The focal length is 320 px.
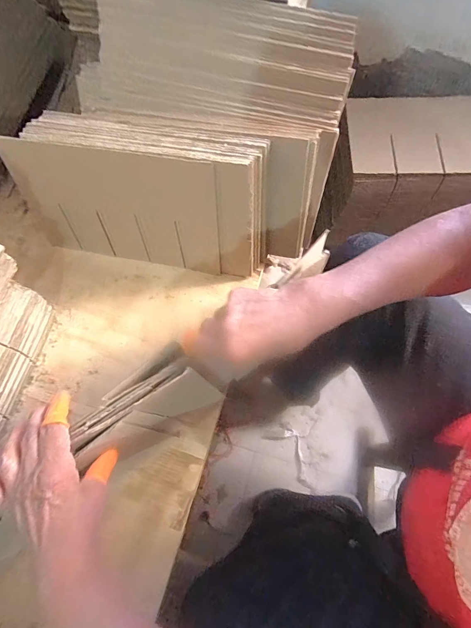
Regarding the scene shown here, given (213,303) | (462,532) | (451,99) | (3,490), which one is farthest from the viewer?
(451,99)

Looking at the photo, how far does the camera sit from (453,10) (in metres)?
0.608

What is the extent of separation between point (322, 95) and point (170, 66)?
8.23 inches

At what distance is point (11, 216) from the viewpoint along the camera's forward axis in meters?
0.697

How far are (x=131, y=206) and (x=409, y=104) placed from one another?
2.120ft

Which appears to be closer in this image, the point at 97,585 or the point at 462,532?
the point at 462,532

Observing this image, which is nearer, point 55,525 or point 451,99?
point 55,525

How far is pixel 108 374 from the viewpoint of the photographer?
1.794ft

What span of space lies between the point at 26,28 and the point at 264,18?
1.712 ft

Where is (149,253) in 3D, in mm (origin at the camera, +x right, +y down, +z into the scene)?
(-154, -109, 592)

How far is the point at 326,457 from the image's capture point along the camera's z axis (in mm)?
779

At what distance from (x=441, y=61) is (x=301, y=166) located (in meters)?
0.543

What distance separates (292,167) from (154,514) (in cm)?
52.8

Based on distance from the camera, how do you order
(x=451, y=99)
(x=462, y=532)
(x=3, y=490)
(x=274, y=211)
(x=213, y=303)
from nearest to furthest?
1. (x=462, y=532)
2. (x=3, y=490)
3. (x=274, y=211)
4. (x=213, y=303)
5. (x=451, y=99)

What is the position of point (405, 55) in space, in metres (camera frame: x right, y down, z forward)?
(0.368, -0.558, 0.680)

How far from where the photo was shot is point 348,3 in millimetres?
675

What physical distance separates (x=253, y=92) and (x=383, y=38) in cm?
46.8

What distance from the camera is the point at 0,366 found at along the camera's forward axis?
505 millimetres

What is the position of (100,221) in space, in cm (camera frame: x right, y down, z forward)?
(-22.9, -15.7, 56.5)

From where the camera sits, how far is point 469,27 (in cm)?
62.4

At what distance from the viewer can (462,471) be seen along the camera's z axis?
265 millimetres

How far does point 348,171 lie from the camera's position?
645mm

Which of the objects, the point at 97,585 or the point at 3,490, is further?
the point at 3,490
